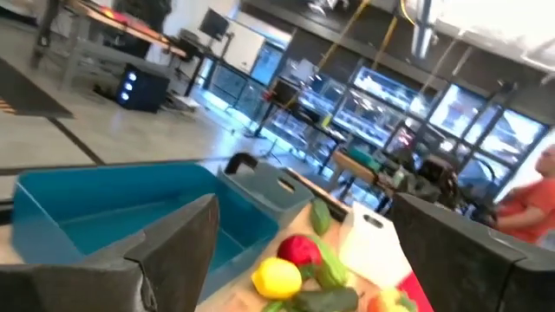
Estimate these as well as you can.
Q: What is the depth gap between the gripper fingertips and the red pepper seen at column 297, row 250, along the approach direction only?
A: 9.3 in forward.
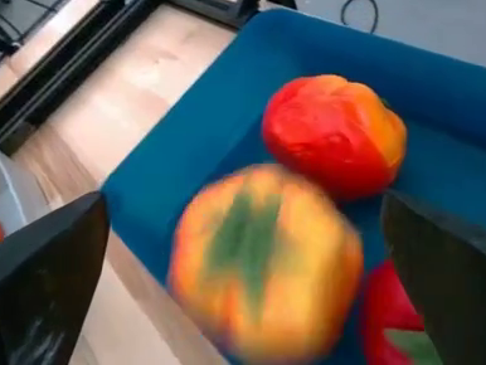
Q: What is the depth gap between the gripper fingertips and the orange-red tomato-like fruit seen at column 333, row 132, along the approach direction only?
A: 4.3 in forward.
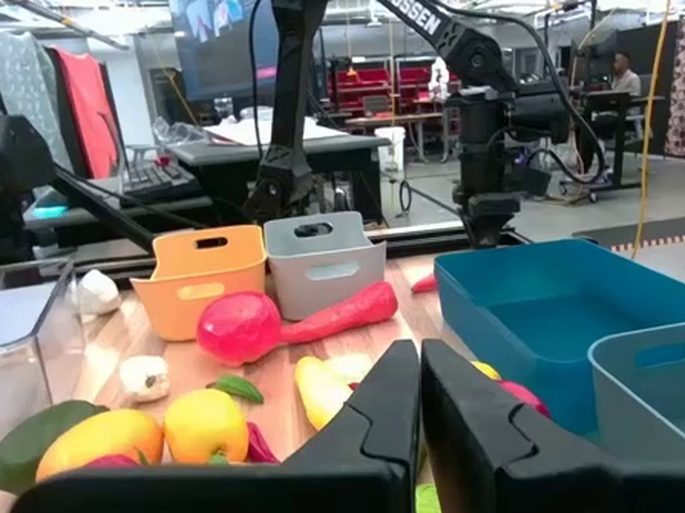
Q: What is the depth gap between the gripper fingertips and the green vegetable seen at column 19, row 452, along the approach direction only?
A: 6.2 in forward.
